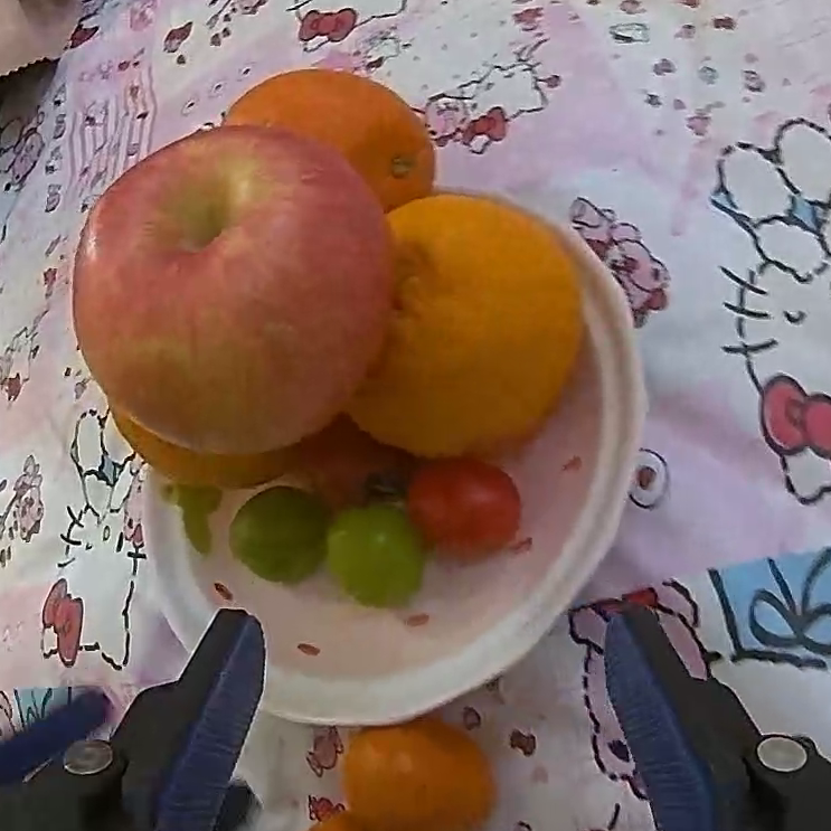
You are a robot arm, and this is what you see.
Q: Towing the red apple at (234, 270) and the green fruit at (377, 553) away from the lens together, is the red apple the trailing one?
A: yes
Q: If a horizontal line swept up the image from its bottom edge, which would it touch first, the red apple or the green fruit at (377, 553)?
A: the green fruit
Q: In a camera frame with z pointing forward, is the z-offset from the red apple to the green fruit at (377, 553) negative or positive?
A: positive
Q: Viewed in portrait after an anticlockwise quarter-turn, does the red apple lie toward the top or bottom?
A: bottom
Q: The red apple lands on which side, right or left, if the image is flipped side-to-side?
A: right
